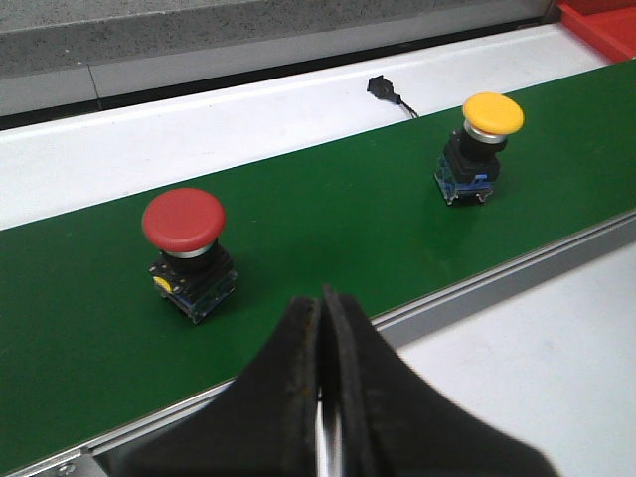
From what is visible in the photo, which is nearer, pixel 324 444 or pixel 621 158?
pixel 324 444

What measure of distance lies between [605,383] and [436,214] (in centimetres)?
17.1

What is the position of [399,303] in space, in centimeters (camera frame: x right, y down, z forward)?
(4.9, 5.3, 29.7)

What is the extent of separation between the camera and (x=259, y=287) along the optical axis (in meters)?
0.29

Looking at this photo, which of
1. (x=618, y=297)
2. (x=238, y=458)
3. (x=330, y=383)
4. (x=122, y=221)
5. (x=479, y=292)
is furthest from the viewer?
(x=618, y=297)

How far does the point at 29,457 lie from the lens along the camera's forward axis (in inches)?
8.95

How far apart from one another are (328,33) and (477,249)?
12.53 inches

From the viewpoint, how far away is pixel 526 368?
352mm

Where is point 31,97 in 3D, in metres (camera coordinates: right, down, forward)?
(-0.263, -0.109, 0.450)

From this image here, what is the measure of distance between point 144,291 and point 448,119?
0.906 feet

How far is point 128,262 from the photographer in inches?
11.75

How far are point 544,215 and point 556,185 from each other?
0.04 m

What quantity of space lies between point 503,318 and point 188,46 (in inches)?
14.50

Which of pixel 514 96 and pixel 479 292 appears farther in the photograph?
pixel 514 96

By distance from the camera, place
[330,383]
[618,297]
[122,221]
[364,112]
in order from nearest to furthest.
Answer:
[330,383]
[122,221]
[618,297]
[364,112]

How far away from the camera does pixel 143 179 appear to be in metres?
0.43

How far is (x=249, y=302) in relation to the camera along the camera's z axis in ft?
0.94

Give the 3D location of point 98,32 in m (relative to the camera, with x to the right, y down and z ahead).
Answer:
(-0.188, -0.157, 0.419)

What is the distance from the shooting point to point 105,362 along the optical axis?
259 mm

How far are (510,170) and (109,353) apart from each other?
12.03 inches

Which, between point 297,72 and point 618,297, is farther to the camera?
point 297,72

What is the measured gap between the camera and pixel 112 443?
0.793 ft

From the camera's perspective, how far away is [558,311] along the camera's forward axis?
1.263 feet
